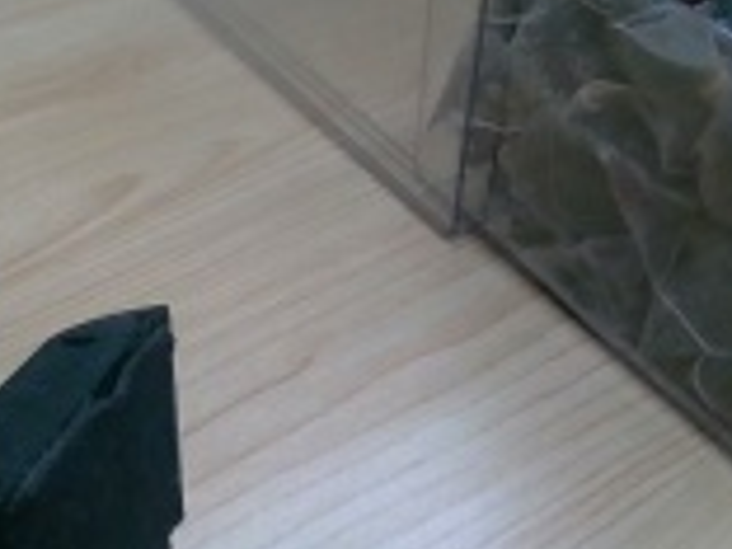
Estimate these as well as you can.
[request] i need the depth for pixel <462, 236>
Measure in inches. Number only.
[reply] 12.2
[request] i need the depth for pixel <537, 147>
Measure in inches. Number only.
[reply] 10.7
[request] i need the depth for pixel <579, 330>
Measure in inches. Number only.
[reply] 11.2
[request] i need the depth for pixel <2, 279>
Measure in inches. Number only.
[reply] 11.2
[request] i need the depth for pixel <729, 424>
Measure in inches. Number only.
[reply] 9.8
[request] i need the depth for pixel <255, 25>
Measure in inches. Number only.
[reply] 14.2
